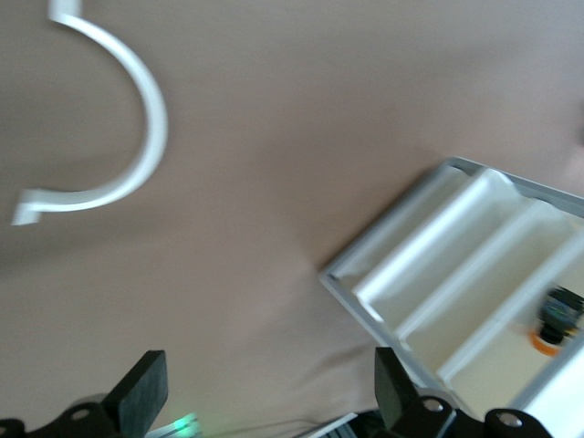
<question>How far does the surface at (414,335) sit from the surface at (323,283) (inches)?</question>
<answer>5.9 in</answer>
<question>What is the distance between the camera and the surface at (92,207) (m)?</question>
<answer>0.346 m</answer>
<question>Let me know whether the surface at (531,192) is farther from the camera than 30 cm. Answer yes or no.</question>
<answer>yes</answer>
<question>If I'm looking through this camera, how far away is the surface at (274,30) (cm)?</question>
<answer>35.0 cm</answer>
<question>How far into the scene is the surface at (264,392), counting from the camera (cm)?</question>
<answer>60.9 cm</answer>
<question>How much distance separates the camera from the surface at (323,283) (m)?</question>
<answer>0.520 m</answer>
